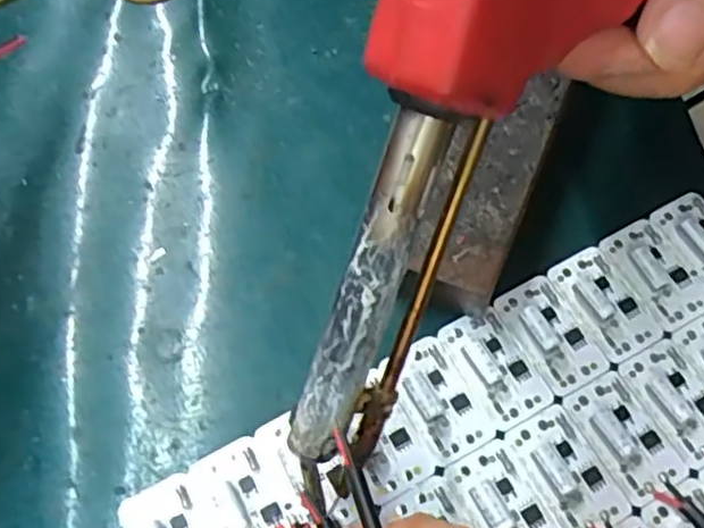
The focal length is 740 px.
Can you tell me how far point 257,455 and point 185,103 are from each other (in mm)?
124

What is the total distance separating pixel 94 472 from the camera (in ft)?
0.670

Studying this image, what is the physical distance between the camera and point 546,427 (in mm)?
203

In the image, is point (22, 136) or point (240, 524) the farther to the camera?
point (22, 136)

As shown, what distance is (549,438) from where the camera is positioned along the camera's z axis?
20.2 centimetres

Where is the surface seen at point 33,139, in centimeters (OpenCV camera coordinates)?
(-10.7, -4.2, 25.6)

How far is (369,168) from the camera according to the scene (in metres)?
0.244

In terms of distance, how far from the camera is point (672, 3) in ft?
0.538

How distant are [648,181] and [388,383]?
11.6cm

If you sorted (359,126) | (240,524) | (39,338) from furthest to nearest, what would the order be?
(359,126), (39,338), (240,524)

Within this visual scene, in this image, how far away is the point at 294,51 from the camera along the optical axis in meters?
0.269

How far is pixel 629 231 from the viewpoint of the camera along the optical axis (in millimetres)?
229

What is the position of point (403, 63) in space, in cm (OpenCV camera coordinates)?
(1.0, -3.9, 14.5)

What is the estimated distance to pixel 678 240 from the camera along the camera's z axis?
22.7 cm

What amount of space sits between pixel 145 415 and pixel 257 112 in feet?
0.354

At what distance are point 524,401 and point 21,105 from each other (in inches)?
7.72

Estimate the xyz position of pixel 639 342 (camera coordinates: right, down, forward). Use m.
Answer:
(0.085, 0.023, 0.213)

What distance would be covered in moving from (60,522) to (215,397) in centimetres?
5.0

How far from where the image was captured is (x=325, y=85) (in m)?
0.262

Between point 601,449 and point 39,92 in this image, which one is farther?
point 39,92

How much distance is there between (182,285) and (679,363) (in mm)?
149

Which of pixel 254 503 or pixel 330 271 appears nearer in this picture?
pixel 254 503

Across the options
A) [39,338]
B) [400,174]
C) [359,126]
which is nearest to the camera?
[400,174]
